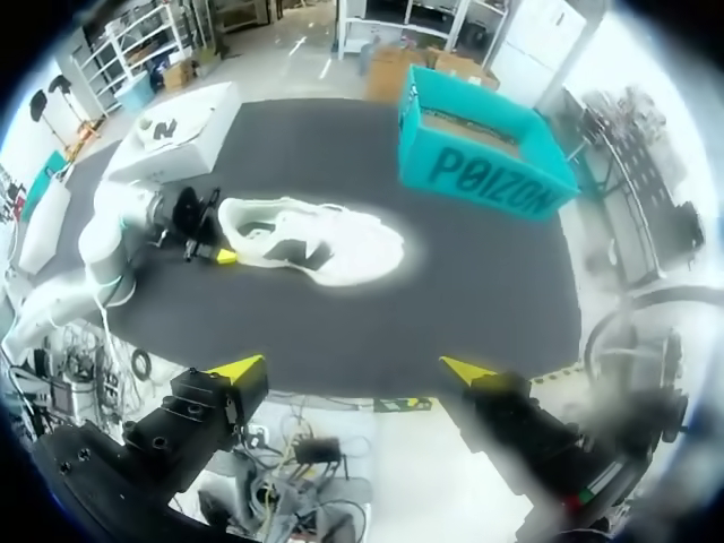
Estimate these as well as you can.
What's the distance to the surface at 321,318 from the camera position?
That's 37.6 centimetres.
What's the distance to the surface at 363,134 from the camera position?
That's 50.2 centimetres.
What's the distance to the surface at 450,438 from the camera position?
That's 96.1 centimetres.
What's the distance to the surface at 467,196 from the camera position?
That's 45.0 centimetres.
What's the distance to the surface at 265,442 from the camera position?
That's 80.8 centimetres.
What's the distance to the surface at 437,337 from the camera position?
That's 37.8 centimetres.
